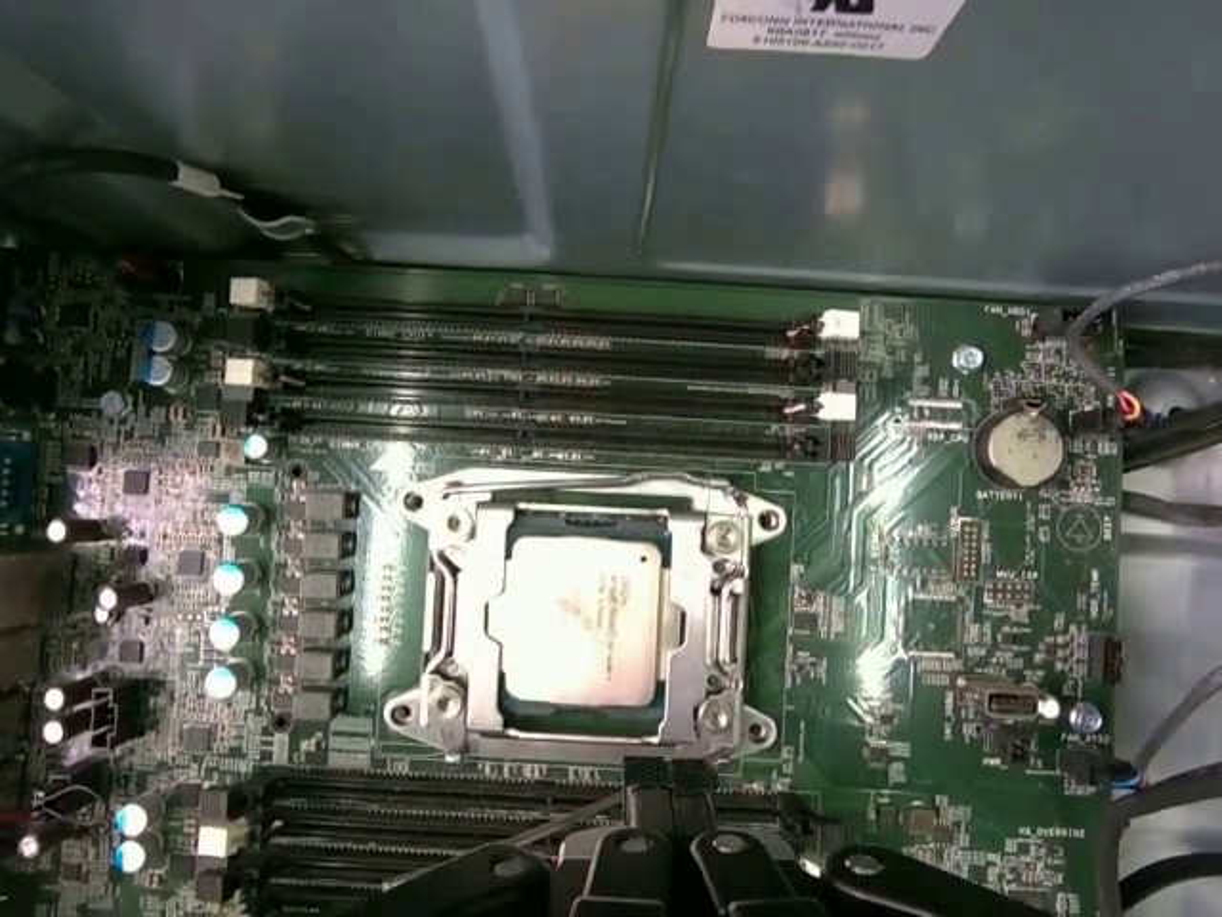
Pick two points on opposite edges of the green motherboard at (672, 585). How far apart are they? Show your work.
Physical size ~ 27.9 cm
Opposite edges: (73, 585), (1116, 585)
Size in the image = 1116 - 73 = 1043 px
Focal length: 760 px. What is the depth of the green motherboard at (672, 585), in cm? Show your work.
Distance = focal length * physical size / size in the image = 760 * 27.9 / 1043 = 20.3 cm
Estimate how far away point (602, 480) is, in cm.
19.9
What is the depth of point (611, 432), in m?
0.200
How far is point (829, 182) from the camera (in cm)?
14.3
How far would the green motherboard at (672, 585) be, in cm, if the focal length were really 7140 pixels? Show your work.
Distance = focal length * physical size / size in the image = 7140 * 27.9 / 1043 = 191.0 cm
